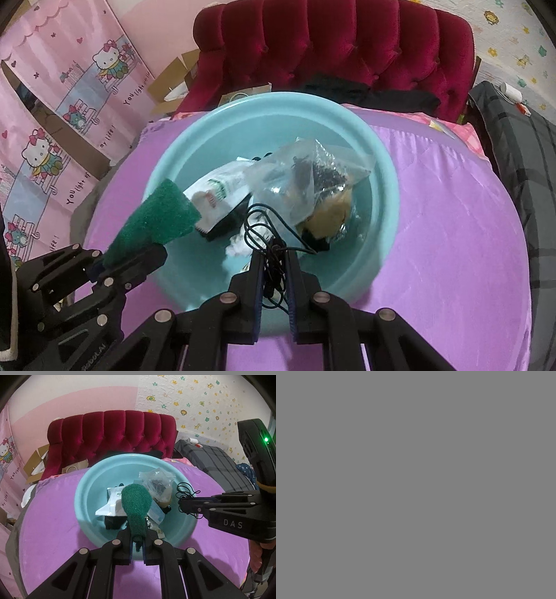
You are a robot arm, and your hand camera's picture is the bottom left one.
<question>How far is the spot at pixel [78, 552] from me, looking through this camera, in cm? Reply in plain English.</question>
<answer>That's 6.3 cm.</answer>
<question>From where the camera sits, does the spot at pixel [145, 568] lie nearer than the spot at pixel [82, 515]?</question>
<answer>no</answer>
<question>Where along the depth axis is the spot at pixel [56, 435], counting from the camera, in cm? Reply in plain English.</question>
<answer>The spot at pixel [56, 435] sits about 60.5 cm away.</answer>
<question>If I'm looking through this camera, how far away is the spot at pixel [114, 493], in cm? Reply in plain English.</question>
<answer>Approximately 20.6 cm.</answer>
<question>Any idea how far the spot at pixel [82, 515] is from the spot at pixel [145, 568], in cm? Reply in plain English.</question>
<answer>18.1 cm</answer>
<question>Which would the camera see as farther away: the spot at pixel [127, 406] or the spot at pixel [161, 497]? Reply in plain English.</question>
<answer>The spot at pixel [127, 406], by depth.</answer>
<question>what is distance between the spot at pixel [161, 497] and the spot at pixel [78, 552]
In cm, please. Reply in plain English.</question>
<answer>Straight line: 21.8 cm.</answer>
